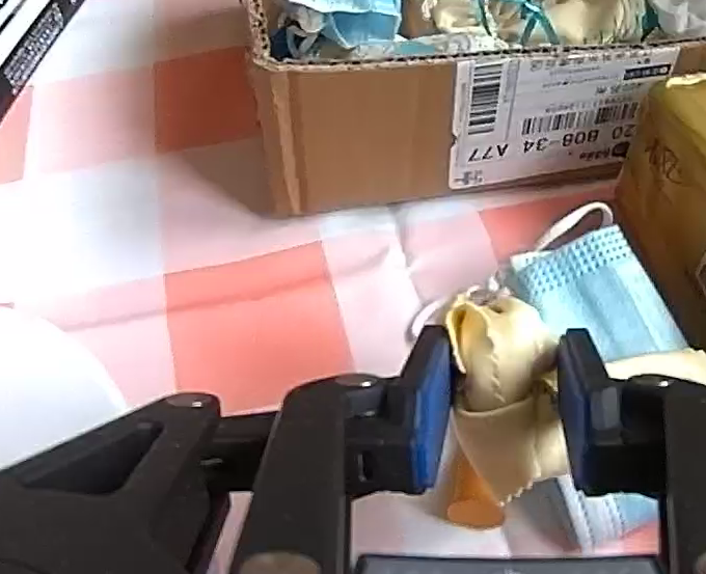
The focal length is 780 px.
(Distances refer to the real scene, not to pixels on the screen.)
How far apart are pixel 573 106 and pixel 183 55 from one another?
0.576ft

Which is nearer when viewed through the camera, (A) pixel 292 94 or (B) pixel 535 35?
(A) pixel 292 94

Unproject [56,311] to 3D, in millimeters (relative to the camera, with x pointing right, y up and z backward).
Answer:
(-102, -11, -253)

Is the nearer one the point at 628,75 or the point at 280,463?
the point at 280,463

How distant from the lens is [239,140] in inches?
11.56

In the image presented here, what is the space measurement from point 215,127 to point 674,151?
174mm

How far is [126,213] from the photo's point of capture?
276mm

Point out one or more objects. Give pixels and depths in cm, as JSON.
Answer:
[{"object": "blue face mask", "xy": [600, 304], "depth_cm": 20.7}, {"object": "cream-yellow cloth", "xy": [506, 369], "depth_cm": 14.9}, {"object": "cardboard box", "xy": [373, 129], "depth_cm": 23.3}]

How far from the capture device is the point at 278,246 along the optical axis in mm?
265

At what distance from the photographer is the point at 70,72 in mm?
323

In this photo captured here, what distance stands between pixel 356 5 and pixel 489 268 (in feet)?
0.33

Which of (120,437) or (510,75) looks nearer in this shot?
(120,437)

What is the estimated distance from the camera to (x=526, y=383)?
0.15 metres

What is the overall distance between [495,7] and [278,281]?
0.418ft

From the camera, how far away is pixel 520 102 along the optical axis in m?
0.23

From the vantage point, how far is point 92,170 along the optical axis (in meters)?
0.29

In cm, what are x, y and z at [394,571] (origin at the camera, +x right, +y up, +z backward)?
(0.3, -2.6, -6.8)

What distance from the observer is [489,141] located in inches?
9.73
